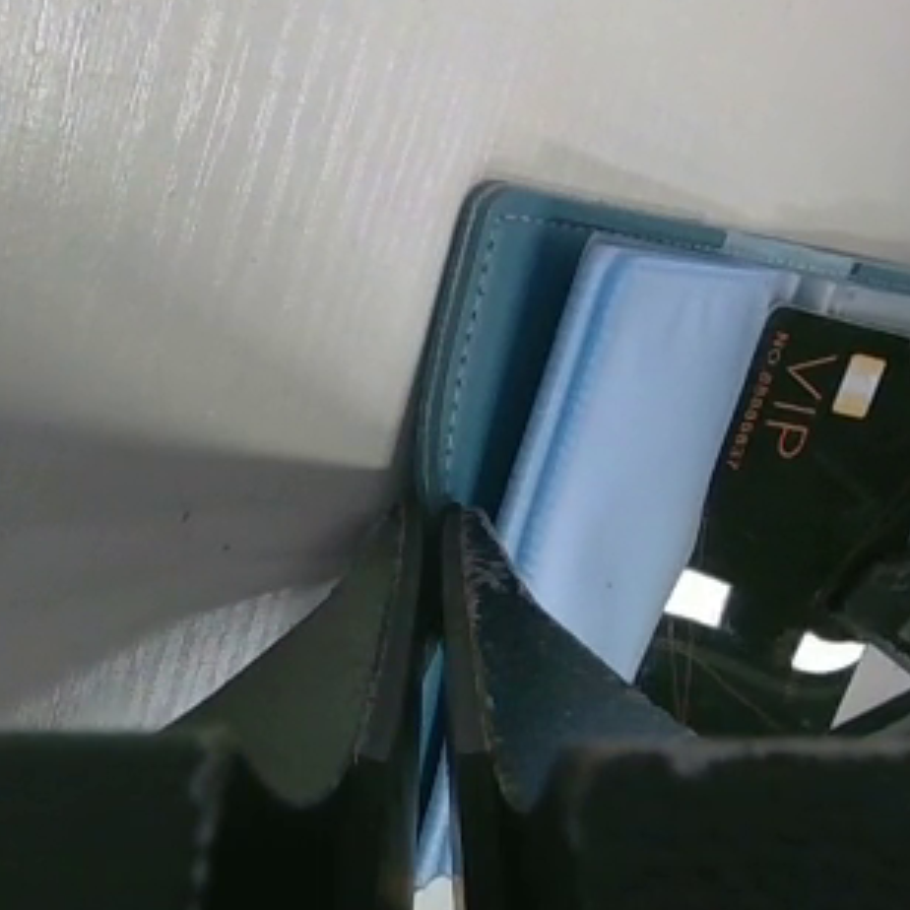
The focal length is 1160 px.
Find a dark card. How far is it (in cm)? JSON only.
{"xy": [846, 406], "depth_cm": 19.7}
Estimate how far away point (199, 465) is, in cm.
11.9
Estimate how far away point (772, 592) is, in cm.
20.7
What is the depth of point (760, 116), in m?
0.177
